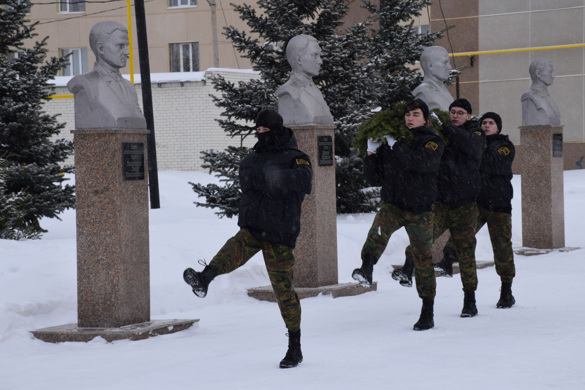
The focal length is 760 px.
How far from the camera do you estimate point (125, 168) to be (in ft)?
21.4

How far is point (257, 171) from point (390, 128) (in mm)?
1490

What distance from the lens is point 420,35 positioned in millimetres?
17188

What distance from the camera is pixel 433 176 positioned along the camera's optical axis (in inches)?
241

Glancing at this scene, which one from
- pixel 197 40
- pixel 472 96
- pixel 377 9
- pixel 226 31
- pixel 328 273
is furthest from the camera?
pixel 197 40

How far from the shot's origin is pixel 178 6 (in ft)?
114

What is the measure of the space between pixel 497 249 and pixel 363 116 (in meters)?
7.23

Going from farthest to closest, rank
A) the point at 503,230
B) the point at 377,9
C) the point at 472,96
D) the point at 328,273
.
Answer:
the point at 472,96
the point at 377,9
the point at 328,273
the point at 503,230

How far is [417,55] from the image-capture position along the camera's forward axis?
17016 millimetres

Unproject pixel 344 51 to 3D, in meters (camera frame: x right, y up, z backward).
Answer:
(0.96, 2.68, -14.24)

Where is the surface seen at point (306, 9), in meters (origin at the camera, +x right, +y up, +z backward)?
(0.28, 3.58, -14.79)

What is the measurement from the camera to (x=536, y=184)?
1273 cm

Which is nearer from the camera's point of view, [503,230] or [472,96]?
[503,230]

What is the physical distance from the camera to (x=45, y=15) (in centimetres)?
3534

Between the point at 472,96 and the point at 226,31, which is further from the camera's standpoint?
the point at 472,96

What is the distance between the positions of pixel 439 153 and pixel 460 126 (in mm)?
855

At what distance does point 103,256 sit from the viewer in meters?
6.52

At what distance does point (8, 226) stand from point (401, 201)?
7.32 m

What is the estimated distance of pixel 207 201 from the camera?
1477cm

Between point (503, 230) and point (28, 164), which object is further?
point (28, 164)

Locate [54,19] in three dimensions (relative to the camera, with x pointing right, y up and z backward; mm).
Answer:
(-10965, 8095, -35281)

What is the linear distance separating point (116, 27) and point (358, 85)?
8099mm

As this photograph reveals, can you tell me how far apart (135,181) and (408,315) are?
9.12 feet
